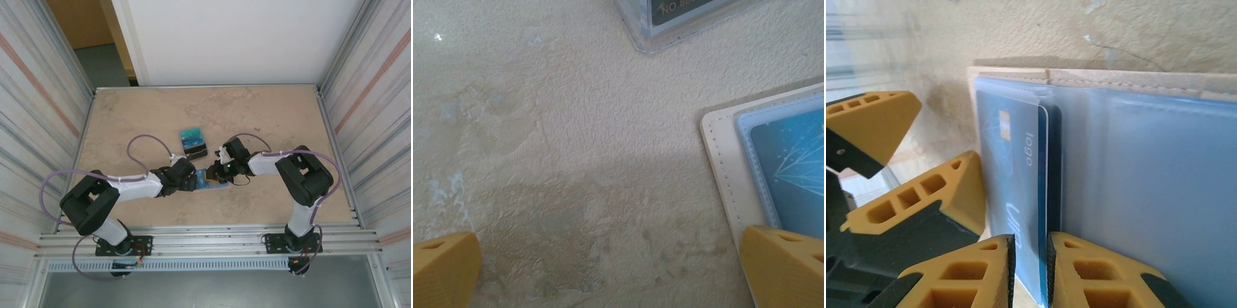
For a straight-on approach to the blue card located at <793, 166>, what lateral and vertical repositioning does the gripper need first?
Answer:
0.067 m to the right; 0.023 m up
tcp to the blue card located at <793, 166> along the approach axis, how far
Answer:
0.013 m
